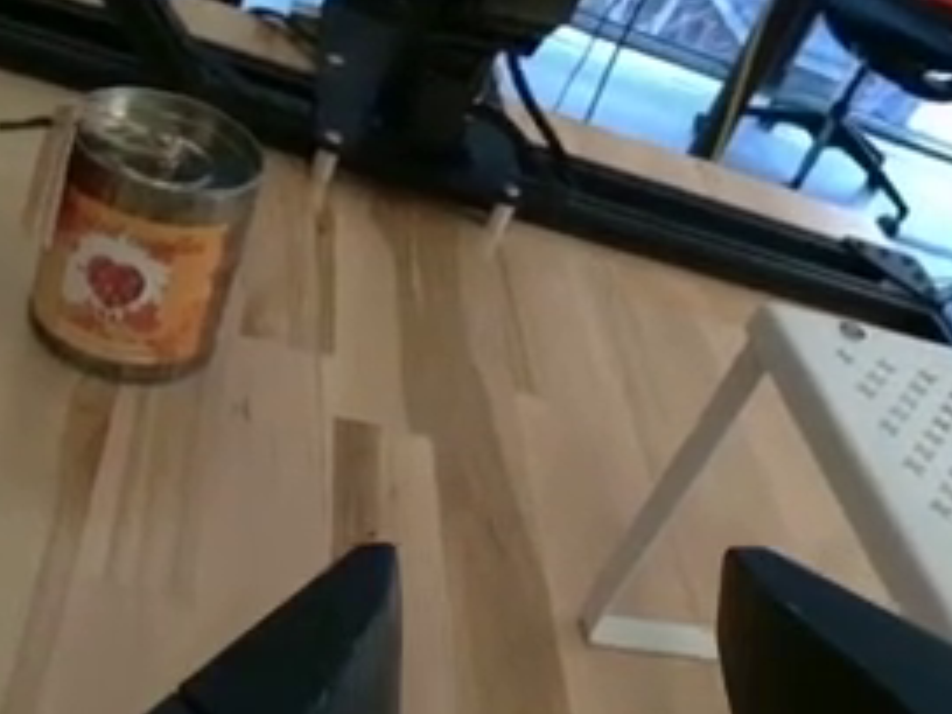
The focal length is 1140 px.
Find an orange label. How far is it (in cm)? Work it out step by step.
Pixel: (127, 267)
Edge pixels: (45, 263), (207, 305)
Size in pixels = √((207 − 45)² + (305 − 263)²) = 167 px
Actual size ≈ 6.2 cm
Distance from the camera = focal length × actual size ÷ size in pixels = 1140 × 6.2 ÷ 167 = 42.3 cm
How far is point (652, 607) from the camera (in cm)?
46.2
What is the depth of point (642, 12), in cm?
342.3
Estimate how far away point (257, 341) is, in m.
0.502
